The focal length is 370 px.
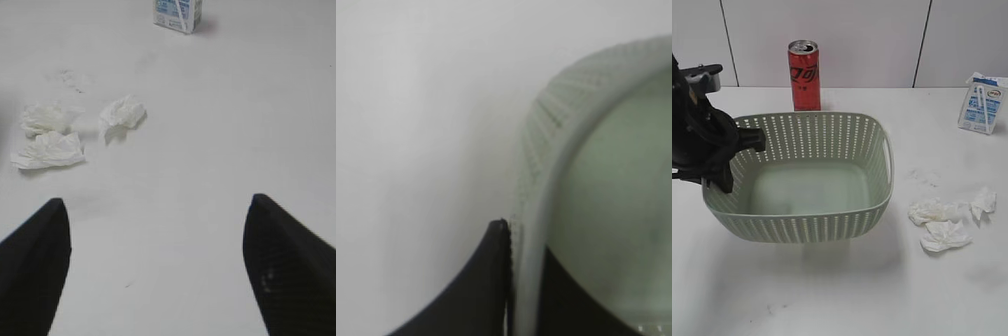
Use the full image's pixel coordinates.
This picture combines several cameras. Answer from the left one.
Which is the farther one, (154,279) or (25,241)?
(154,279)

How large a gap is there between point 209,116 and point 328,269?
1.100ft

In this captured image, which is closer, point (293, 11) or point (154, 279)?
point (154, 279)

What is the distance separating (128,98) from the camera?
1.293 feet

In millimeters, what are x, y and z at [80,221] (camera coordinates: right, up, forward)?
(-78, -47, 335)

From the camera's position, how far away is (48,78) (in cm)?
44.1

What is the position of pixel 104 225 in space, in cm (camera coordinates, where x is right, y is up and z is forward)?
(-5.7, -5.1, 33.3)

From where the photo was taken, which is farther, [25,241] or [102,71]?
[102,71]

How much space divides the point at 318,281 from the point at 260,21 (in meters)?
0.489

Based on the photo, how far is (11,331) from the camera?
3.06 inches

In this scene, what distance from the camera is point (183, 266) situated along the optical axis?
1.024ft

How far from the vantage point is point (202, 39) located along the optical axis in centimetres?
48.0

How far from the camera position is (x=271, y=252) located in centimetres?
9.9

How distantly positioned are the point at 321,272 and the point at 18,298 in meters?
0.064

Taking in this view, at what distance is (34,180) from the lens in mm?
360

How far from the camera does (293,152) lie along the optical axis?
376mm

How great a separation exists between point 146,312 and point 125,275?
3.3 cm

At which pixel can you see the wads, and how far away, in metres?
[48, 151], 0.369 metres
